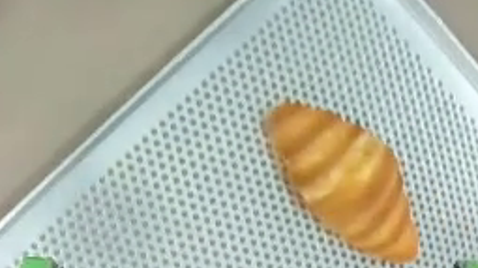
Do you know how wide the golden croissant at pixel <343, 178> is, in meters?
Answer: 0.070 meters or so.
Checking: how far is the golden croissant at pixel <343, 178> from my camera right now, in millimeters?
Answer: Maybe 443 millimeters.
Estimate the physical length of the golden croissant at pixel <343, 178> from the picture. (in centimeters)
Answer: 14.8 centimeters or so.
